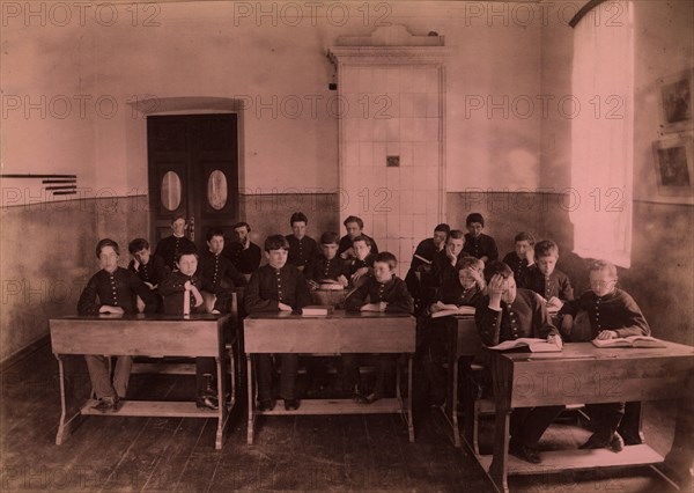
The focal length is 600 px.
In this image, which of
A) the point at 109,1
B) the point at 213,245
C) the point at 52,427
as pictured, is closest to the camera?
the point at 52,427

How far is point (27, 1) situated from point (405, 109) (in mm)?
3866

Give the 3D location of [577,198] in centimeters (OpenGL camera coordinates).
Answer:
(236, 49, -612)

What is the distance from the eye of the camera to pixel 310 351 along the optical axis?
3682 mm

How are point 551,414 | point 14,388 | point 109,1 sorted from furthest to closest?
point 109,1 > point 14,388 > point 551,414

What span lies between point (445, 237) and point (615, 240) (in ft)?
4.84

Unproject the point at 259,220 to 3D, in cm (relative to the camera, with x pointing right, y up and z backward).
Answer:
(-106, 32, -725)

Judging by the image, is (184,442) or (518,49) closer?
(184,442)

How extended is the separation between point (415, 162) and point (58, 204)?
3850 mm

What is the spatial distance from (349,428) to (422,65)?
4.43 meters

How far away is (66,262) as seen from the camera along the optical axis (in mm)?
6145

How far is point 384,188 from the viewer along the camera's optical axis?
6941mm

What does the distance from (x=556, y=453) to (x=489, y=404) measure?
1.41 feet

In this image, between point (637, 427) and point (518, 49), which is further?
point (518, 49)

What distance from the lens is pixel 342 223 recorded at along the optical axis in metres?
7.01

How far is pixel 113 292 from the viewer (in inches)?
169

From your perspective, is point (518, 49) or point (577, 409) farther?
point (518, 49)

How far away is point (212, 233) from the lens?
5.61 m

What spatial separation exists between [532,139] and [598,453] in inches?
181

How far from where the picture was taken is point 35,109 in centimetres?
552

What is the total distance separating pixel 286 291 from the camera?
4441mm

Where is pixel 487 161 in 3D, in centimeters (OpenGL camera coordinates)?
(168, 102, -716)

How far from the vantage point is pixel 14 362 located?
506 cm
